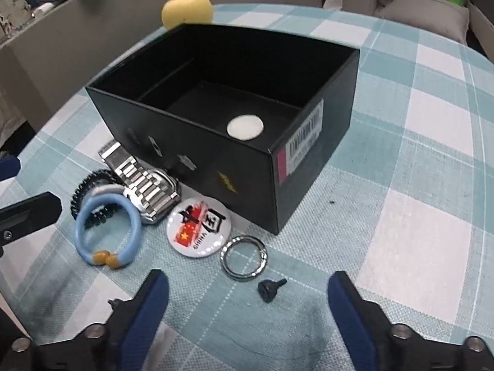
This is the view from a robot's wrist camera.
**If the round badge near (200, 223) were moved to exactly where the yellow apple is, would it look bigger in the photo?**
no

**If this photo were turned upside down, which would then appear higher in it: the yellow apple or the white disc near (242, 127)?**
the white disc

